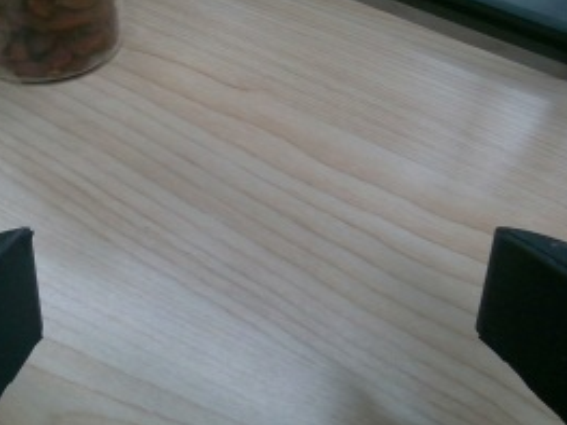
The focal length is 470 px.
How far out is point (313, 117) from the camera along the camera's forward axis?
0.18 metres

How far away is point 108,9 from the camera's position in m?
0.16

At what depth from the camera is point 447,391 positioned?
0.13 m

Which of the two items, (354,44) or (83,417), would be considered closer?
(83,417)

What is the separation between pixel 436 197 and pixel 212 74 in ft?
0.31

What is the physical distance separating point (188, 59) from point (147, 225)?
0.262ft

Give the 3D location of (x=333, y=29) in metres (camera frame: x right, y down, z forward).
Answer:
(0.021, -0.082, 0.214)

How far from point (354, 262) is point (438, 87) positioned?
9.8 centimetres

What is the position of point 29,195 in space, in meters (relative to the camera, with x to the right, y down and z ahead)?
(-0.078, -0.005, 0.135)

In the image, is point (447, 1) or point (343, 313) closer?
point (343, 313)

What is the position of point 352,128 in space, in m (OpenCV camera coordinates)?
(0.025, -0.031, 0.180)

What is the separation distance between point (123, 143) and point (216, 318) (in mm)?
69

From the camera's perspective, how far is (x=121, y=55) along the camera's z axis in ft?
0.59

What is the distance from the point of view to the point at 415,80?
0.20 m

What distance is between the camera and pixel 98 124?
157 millimetres

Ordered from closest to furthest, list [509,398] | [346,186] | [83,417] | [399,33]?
1. [83,417]
2. [509,398]
3. [346,186]
4. [399,33]

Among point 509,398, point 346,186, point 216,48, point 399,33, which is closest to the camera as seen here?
point 509,398

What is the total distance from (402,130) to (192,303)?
0.347 feet

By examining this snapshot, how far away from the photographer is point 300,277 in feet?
0.46

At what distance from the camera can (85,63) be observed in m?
0.17

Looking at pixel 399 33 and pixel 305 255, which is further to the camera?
pixel 399 33

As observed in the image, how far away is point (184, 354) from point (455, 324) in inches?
3.08

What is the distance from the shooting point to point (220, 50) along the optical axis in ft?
0.63
